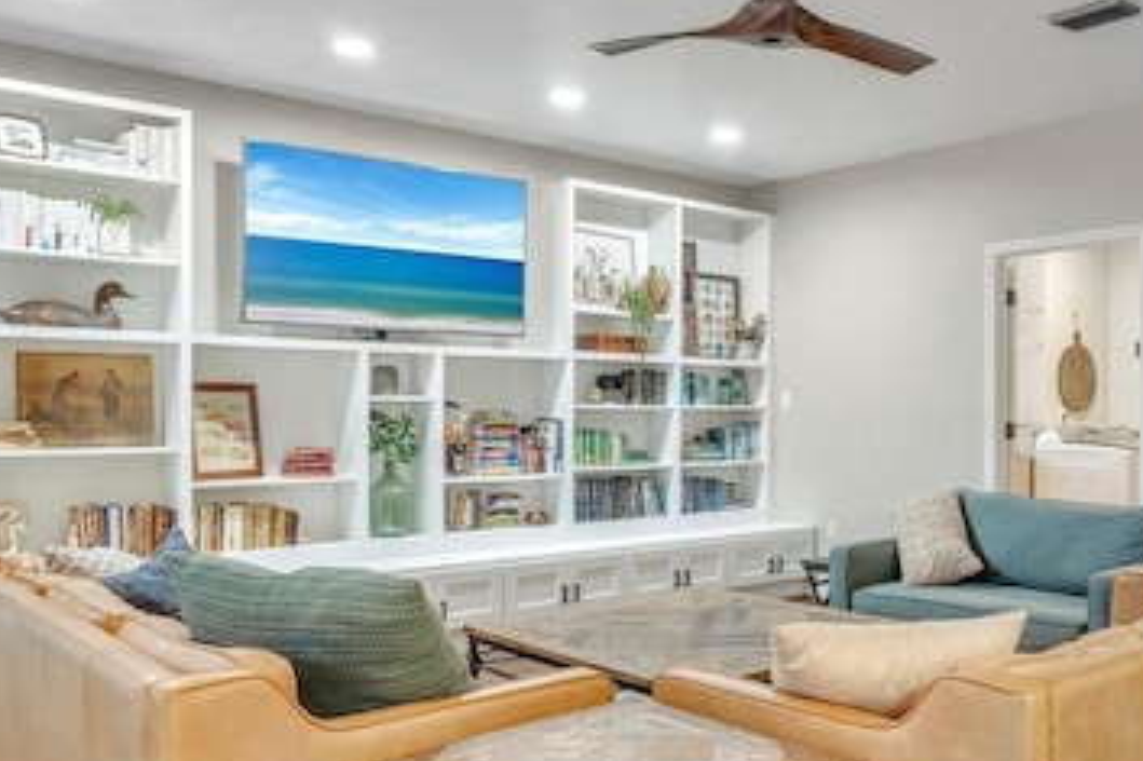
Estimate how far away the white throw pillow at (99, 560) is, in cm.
301.8
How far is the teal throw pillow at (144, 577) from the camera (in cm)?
269.3
